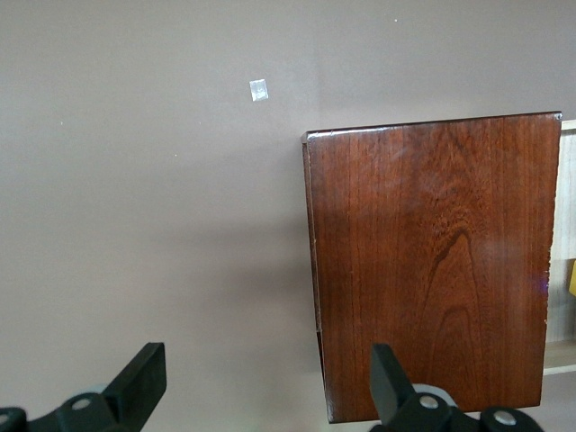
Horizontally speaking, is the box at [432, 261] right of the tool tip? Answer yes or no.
Yes.
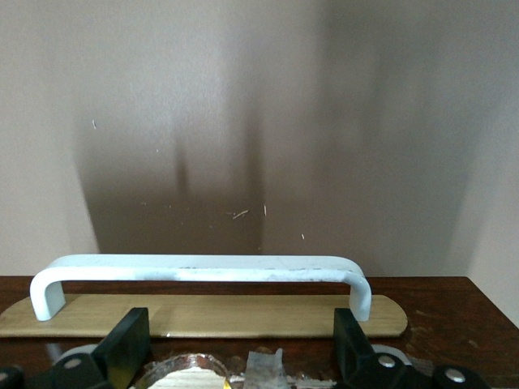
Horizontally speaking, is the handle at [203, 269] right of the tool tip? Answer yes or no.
No.
